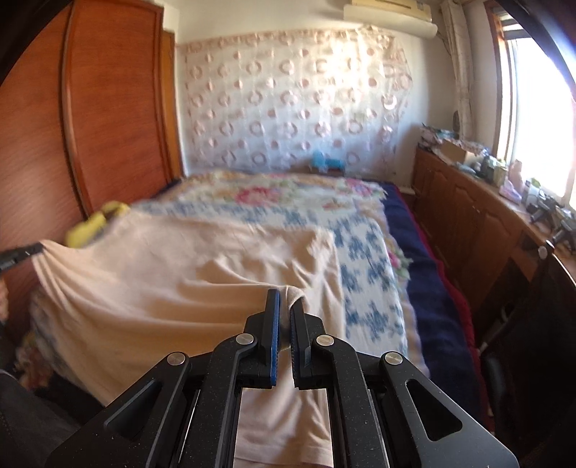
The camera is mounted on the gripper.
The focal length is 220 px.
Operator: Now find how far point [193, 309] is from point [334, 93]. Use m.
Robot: 2.07 m
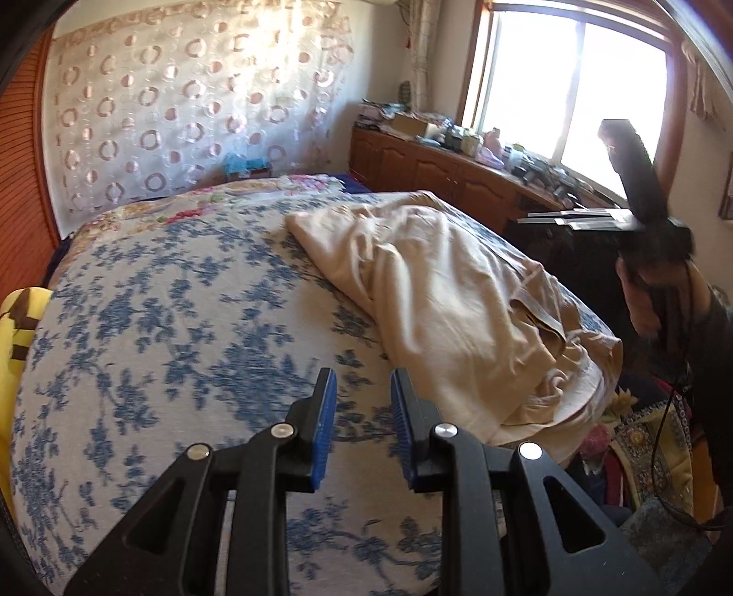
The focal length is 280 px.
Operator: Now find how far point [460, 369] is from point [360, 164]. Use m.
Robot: 2.25 m
